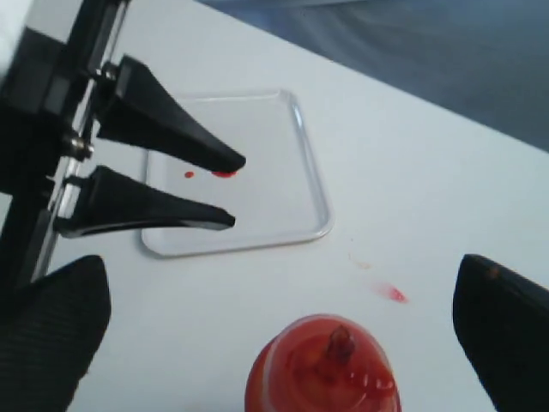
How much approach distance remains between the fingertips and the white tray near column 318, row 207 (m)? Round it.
0.35
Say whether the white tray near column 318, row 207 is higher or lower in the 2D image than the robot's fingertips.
higher
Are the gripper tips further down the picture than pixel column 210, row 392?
no
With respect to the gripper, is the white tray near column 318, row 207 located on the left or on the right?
right
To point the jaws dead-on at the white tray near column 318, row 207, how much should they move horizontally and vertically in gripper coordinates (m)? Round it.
0.05 right; 0.12 down
